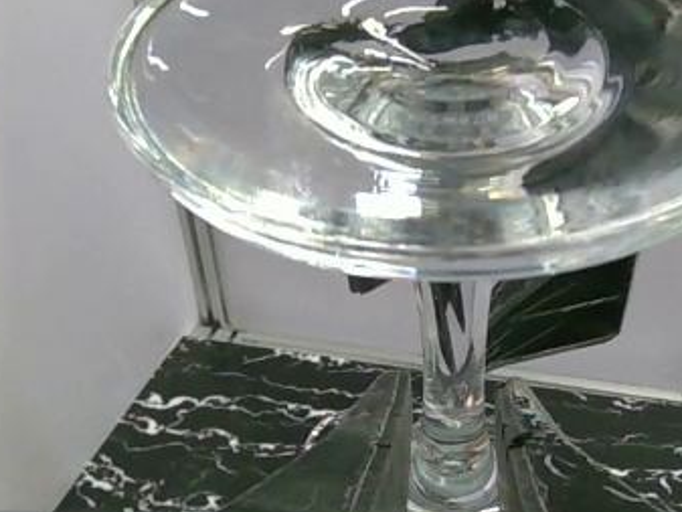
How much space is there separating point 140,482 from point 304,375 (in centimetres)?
22.8

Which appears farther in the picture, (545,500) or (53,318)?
(53,318)

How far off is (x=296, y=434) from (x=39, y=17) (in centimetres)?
49.3

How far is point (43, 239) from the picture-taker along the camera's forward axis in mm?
794

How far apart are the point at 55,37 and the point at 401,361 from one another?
1.722ft

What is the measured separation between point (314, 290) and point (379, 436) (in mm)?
958

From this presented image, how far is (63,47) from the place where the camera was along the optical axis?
78.9 cm

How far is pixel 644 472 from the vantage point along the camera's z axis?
816mm

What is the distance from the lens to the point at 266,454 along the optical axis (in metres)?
0.89

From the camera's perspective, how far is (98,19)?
0.83 meters

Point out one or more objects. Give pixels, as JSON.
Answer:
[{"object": "stem", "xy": [454, 375]}]

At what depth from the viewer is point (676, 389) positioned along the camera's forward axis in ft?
3.12

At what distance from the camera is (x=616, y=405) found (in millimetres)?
901

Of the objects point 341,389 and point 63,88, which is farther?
point 341,389

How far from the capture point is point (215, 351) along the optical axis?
1047mm

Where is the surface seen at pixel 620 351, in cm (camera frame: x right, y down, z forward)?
(35.8, 12.2, 97.2)

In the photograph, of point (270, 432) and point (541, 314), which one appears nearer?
point (541, 314)

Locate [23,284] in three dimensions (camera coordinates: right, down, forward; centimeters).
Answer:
(-28.8, 2.7, 77.2)
